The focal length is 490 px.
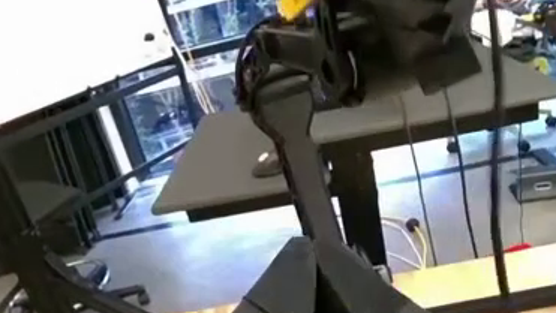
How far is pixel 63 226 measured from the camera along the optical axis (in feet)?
8.967

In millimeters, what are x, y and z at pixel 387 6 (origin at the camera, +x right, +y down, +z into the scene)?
(52, -71, 235)

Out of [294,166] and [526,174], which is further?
[526,174]

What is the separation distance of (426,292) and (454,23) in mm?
585

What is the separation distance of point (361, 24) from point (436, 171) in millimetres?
2674

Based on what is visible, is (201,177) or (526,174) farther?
(526,174)

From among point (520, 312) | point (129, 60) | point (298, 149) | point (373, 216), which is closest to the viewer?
point (298, 149)

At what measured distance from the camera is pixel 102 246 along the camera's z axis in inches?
112.84

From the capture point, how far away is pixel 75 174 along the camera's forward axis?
9.275 feet

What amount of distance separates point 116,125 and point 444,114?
9.154 feet

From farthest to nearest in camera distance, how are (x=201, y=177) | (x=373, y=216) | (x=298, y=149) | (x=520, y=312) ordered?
(x=201, y=177) > (x=373, y=216) > (x=520, y=312) > (x=298, y=149)

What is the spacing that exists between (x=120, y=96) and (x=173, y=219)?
828 mm

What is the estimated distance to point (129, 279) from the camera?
2457 millimetres

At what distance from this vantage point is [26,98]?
8.392 feet

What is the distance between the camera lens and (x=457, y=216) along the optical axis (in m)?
2.351

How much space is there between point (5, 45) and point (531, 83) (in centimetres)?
248.2

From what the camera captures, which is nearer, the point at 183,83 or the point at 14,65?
the point at 14,65

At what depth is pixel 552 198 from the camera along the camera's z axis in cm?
229.4

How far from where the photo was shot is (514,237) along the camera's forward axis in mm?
2088

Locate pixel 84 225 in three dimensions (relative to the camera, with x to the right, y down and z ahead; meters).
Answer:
(-1.159, 0.414, 2.855)

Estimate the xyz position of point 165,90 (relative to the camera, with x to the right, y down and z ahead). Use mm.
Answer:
(-782, -456, 3368)

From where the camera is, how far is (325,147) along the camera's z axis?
88.1cm

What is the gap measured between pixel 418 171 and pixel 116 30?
197.7cm
